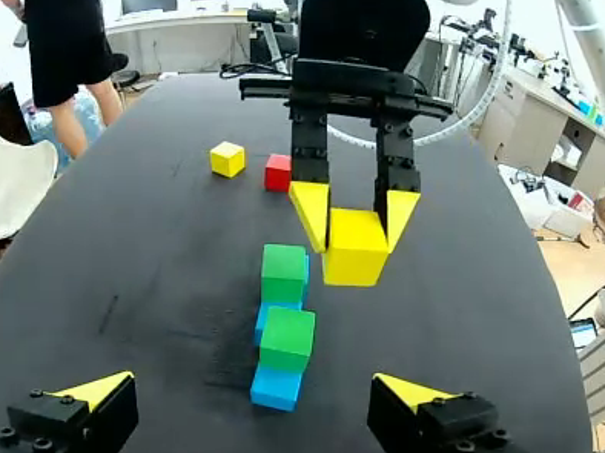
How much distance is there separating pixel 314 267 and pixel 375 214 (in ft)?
0.42

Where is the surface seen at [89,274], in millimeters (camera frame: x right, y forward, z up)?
(-206, 263, -43)

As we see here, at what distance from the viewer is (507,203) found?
432 mm

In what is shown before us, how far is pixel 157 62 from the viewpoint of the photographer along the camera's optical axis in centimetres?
282.7

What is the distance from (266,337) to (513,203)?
45.3 centimetres

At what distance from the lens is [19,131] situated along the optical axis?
1.19m

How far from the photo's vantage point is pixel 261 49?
6.650ft

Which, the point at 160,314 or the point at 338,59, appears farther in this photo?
the point at 160,314

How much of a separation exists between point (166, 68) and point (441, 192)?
3.33 m

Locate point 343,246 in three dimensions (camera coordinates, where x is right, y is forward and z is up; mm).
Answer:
(21, 165, -10)

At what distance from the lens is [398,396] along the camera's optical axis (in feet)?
0.27

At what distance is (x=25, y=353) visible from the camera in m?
0.19

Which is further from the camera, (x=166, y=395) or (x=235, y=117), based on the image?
(x=235, y=117)

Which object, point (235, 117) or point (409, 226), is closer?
point (409, 226)

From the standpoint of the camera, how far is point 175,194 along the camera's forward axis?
0.36 m

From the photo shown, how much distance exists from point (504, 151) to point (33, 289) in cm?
223.6

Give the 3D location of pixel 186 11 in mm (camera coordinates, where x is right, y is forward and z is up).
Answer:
(-896, 2218, 1898)

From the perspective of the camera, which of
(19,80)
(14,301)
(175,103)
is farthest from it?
(19,80)

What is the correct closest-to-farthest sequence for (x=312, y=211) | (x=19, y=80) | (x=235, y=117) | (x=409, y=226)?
(x=312, y=211) < (x=409, y=226) < (x=235, y=117) < (x=19, y=80)

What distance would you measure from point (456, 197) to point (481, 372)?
9.92 inches

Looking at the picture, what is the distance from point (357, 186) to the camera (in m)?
0.40

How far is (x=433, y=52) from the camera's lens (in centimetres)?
240.3

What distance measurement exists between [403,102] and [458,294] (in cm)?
20.6
